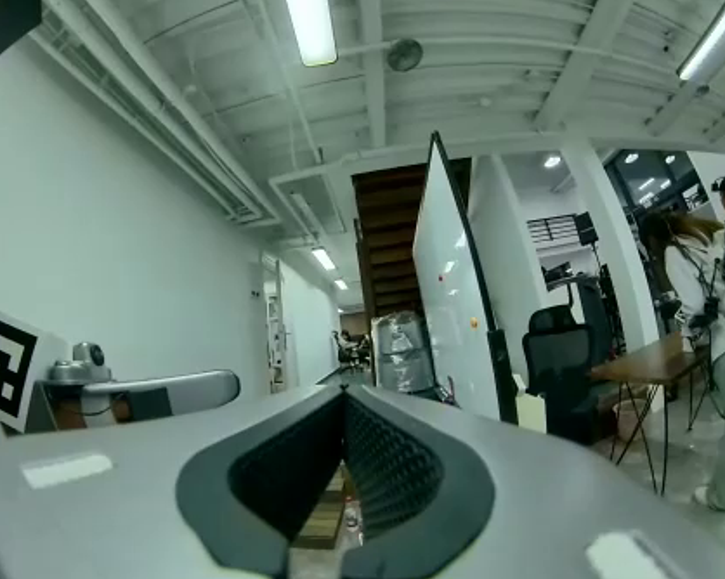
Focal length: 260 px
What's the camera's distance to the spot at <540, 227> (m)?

7.215 metres

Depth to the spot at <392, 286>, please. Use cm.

366.6 centimetres

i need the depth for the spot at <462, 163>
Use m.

2.451 metres

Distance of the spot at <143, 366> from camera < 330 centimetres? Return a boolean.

true

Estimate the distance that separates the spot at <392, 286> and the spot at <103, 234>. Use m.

3.221 metres

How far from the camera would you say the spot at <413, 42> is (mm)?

983 millimetres

